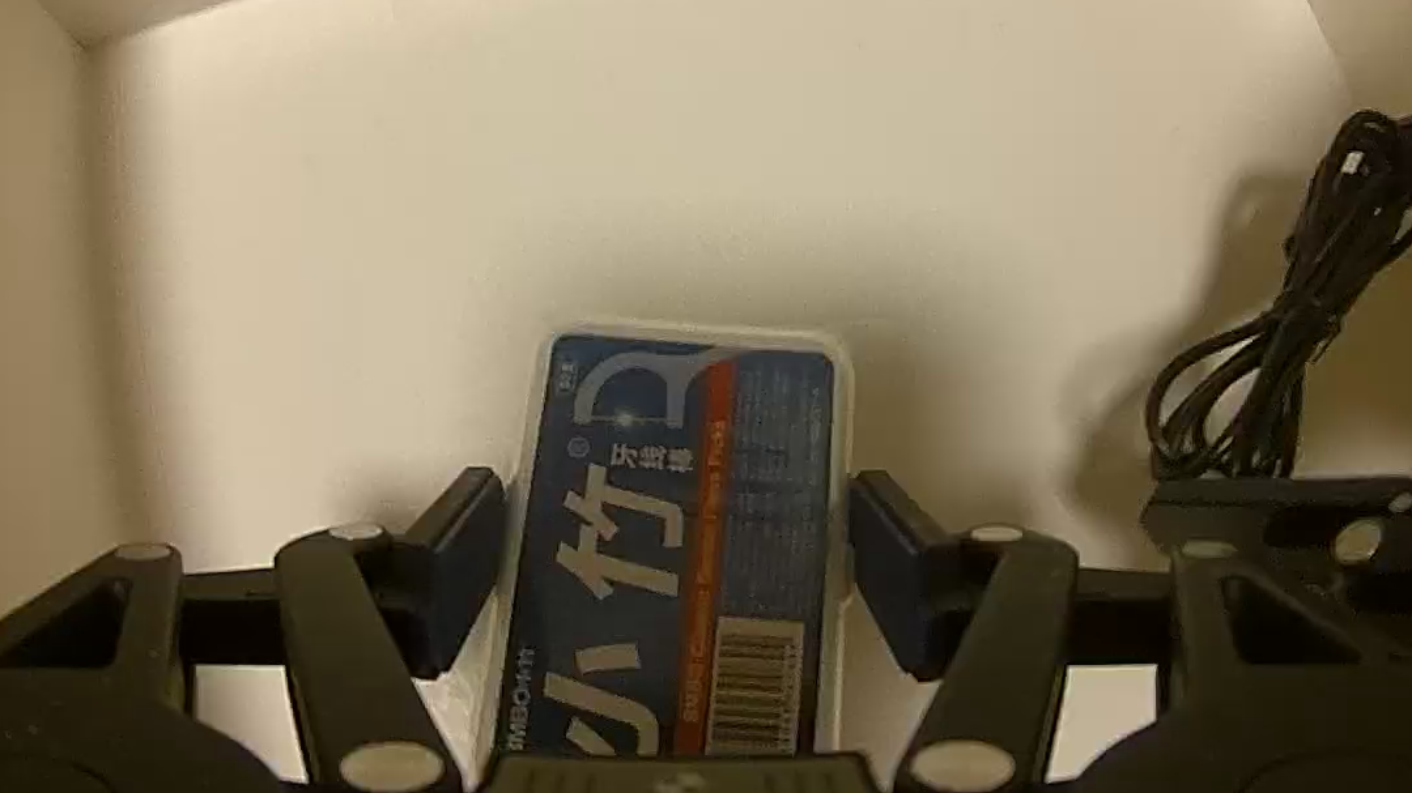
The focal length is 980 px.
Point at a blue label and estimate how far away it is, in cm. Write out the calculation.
Location: (684, 468)
Endpoints: (512, 542), (829, 557)
Apparent size = √((829 − 512)² + (557 − 542)²) = 317 px
Real size ≈ 4.8 cm
Depth = focal length × real size ÷ apparent size = 980 × 4.8 ÷ 317 = 14.8 cm
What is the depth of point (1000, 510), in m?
0.195
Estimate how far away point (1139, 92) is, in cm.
22.7
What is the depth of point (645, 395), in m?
0.154
